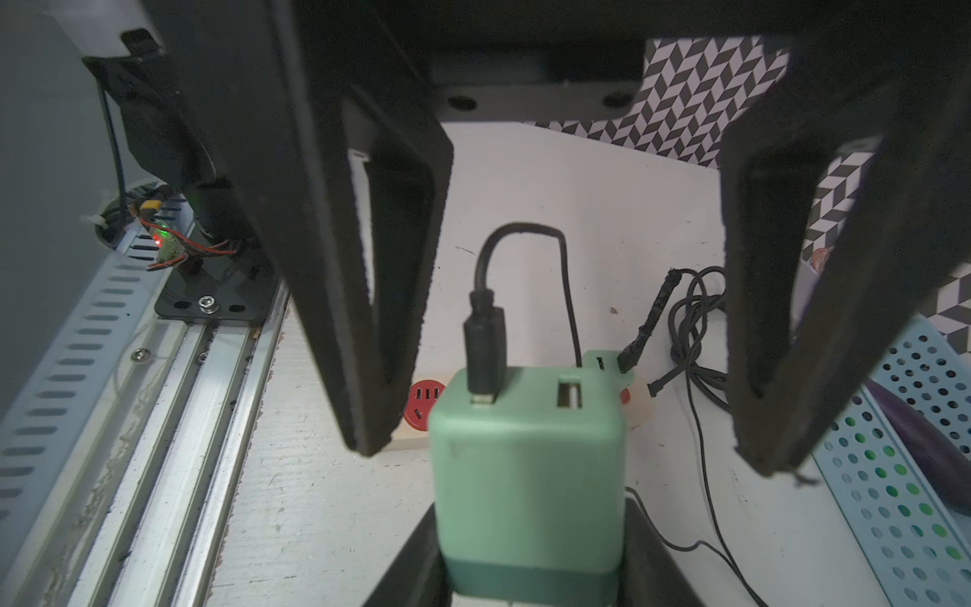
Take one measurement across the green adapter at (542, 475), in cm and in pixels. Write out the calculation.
Physical span: about 3.8 cm
Endpoints: (433, 469), (624, 480)
Span in the image = sqrt((624 - 433)^2 + (480 - 469)^2) = 191 px
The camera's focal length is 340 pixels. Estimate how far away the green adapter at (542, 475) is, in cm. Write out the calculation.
Distance from the camera = focal length * physical span / span in the image = 340 * 3.8 / 191 = 6.8 cm
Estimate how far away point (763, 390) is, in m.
0.07
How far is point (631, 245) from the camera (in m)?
0.47
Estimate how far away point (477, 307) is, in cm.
7.4
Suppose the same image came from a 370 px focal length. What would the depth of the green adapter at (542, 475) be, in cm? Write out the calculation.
Distance from the camera = focal length * physical span / span in the image = 370 * 3.8 / 191 = 7.4 cm
